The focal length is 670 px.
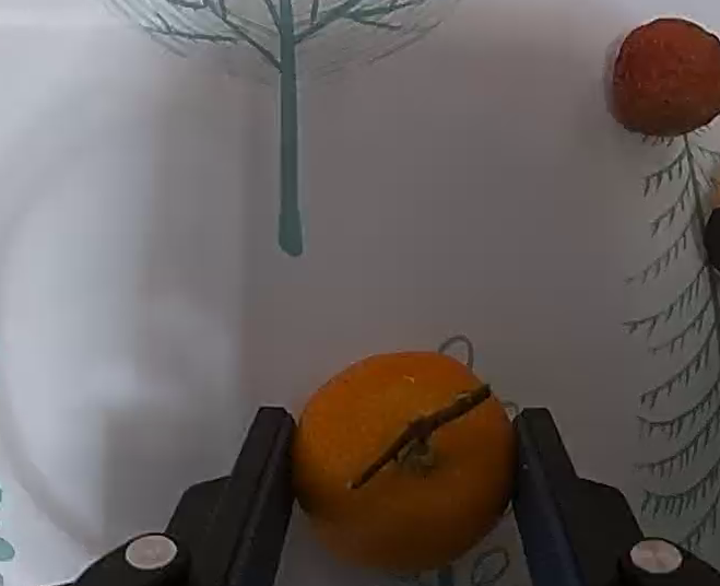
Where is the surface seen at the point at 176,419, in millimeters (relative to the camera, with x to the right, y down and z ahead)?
(-36, 25, 127)

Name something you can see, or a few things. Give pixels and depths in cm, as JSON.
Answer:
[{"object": "wrinkled brown-red fruit", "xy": [671, 75], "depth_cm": 14.2}, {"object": "mandarin", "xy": [402, 481], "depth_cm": 9.9}]

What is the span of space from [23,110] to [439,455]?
4.45 inches

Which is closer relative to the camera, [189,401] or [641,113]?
[189,401]

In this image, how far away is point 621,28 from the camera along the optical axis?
6.80 inches

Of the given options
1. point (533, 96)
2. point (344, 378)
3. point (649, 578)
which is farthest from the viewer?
point (533, 96)

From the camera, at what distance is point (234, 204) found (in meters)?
0.14

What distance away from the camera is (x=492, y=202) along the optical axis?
5.95 inches

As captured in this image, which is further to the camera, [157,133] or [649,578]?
[157,133]

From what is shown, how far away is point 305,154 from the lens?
0.14 metres

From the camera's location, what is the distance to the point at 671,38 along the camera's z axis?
14.2 centimetres

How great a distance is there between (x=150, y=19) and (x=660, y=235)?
0.449 feet

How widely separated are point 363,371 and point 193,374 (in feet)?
0.13

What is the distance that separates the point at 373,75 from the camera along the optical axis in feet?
0.50

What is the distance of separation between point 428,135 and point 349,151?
0.02 metres

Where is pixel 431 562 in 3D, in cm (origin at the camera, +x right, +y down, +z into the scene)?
(1.2, 4.5, 10.6)

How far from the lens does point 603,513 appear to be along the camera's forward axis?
0.08 meters

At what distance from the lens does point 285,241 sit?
0.14 meters
